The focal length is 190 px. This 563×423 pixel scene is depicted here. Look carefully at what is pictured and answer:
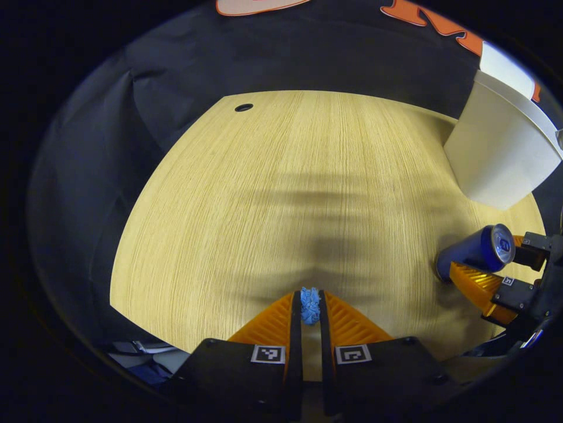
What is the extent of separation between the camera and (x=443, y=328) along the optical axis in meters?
0.115

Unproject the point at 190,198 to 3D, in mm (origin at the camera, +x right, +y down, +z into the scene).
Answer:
(-135, -23, 254)

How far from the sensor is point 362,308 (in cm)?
15.4

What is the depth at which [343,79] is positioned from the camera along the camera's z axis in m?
0.356

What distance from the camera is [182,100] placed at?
0.338 m

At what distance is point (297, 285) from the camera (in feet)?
0.580

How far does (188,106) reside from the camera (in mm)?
361

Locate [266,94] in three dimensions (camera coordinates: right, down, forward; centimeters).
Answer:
(-5.1, -33.8, 39.7)

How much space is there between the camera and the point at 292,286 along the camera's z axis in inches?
6.97

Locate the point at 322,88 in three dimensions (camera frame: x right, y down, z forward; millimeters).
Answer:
(94, -380, 398)

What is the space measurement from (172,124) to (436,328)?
2.289 feet

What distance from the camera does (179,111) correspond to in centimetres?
36.5

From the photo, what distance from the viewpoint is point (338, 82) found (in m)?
0.374
